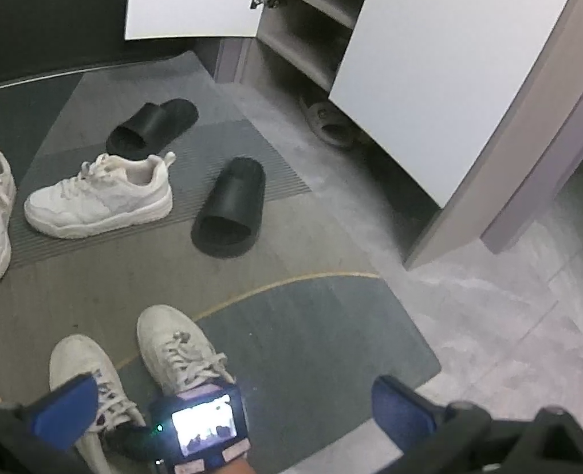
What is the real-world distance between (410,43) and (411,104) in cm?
12.3

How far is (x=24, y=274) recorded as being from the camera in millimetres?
623

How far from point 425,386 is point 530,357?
34.6 cm

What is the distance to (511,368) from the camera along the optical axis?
0.822 meters

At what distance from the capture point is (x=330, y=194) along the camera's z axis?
1011mm

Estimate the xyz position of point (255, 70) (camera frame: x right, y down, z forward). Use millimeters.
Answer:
(-100, -520, 1257)

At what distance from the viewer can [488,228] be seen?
106.5 centimetres

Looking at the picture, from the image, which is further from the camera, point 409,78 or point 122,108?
point 122,108

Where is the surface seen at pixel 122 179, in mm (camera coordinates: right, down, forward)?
(-293, -107, 704)

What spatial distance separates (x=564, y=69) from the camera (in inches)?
23.85

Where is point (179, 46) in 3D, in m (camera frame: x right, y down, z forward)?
(-0.338, -0.616, 1.233)

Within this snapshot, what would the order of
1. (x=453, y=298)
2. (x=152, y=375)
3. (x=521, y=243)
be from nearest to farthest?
1. (x=152, y=375)
2. (x=453, y=298)
3. (x=521, y=243)

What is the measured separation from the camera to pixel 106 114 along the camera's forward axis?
98.0cm

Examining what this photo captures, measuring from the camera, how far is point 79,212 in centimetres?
68.6

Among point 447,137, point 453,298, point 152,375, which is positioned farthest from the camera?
point 453,298

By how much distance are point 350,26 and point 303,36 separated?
0.336 m

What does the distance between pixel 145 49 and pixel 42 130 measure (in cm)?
46.8

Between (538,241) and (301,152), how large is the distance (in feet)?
2.654

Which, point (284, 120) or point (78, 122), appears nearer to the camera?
point (78, 122)

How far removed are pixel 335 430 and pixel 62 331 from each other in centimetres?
46.0

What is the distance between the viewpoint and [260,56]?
1225 mm

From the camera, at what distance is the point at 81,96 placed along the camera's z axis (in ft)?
3.319

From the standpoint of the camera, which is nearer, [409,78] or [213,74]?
[409,78]
